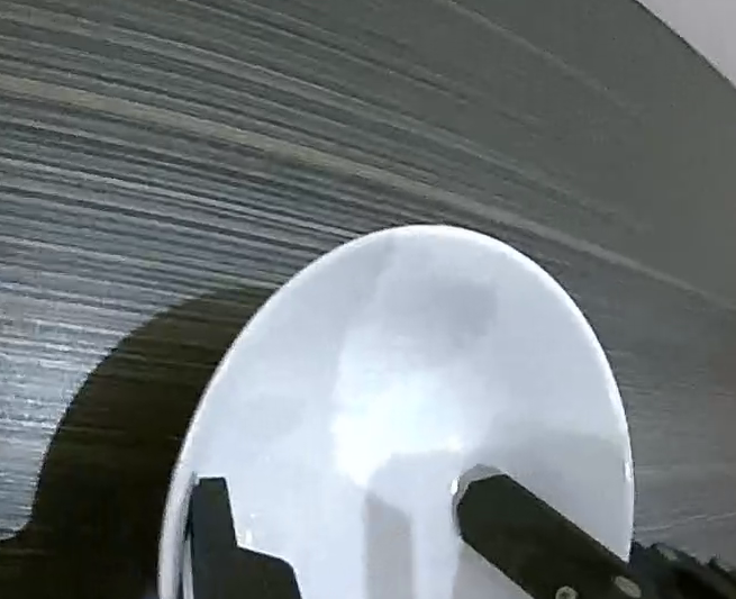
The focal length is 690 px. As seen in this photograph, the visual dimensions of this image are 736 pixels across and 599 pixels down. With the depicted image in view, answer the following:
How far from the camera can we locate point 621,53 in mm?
299

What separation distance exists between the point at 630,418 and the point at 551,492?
0.10 metres

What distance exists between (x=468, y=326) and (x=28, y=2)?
12.4cm

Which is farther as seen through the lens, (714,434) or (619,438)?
(714,434)

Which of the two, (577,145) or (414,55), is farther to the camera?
(577,145)

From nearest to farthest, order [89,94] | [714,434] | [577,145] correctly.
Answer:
[89,94] → [577,145] → [714,434]

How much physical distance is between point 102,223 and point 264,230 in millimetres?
40

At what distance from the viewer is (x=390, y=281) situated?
0.438 feet

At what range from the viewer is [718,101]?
1.222 feet

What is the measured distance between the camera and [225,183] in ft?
0.52

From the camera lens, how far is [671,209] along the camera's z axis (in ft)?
0.96

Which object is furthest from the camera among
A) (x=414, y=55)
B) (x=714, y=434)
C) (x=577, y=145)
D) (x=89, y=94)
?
(x=714, y=434)

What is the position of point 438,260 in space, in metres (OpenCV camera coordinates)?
(0.014, -0.007, 0.133)

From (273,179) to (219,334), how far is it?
4.2 cm

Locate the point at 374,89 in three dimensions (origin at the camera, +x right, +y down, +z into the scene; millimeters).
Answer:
(4, -60, 193)

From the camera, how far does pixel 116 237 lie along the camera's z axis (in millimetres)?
139

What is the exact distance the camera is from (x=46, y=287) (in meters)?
0.13

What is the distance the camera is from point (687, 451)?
0.27 metres

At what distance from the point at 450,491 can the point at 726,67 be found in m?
0.68

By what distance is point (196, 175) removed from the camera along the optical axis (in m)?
0.15

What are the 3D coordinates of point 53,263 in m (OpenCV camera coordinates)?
(-0.063, -0.008, 0.130)

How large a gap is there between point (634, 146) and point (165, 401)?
233 millimetres

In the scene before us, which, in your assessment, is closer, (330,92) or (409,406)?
(409,406)
